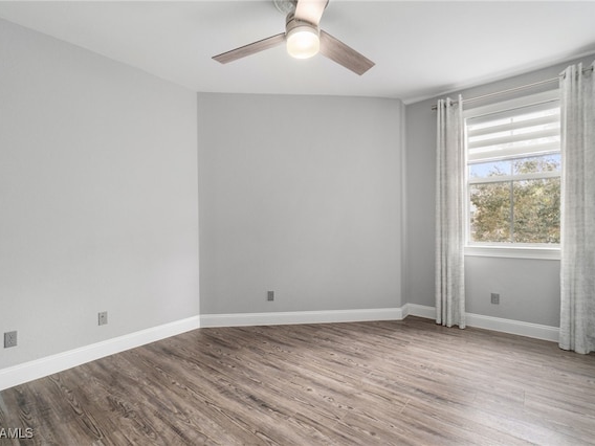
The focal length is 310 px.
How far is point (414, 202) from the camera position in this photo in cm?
403

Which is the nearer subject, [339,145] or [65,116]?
[65,116]

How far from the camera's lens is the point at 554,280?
3.10 meters

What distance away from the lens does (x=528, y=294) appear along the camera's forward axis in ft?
10.6

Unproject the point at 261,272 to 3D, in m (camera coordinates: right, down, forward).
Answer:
(-0.43, 0.59, 3.69)

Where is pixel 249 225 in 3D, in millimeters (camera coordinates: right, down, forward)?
(-565, 32, 3681)

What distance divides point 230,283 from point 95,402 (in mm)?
1757

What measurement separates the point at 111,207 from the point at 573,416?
12.4 ft

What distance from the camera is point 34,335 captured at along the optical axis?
241cm

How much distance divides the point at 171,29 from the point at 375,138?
2465 millimetres

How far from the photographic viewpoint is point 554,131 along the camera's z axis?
10.2 feet

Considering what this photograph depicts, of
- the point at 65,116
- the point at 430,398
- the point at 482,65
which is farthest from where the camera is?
the point at 482,65

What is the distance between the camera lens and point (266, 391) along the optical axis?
220 centimetres

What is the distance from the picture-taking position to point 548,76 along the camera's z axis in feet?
10.2

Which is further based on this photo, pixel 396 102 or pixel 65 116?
pixel 396 102

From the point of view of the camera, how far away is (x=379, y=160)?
3883 mm

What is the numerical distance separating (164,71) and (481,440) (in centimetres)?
384

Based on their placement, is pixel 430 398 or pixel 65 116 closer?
pixel 430 398

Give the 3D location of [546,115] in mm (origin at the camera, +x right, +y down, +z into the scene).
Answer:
(2521, -1088, 3172)

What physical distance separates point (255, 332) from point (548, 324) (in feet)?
9.80

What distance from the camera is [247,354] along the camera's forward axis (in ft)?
9.27

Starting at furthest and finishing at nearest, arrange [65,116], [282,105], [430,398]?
[282,105]
[65,116]
[430,398]

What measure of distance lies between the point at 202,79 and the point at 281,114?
94cm
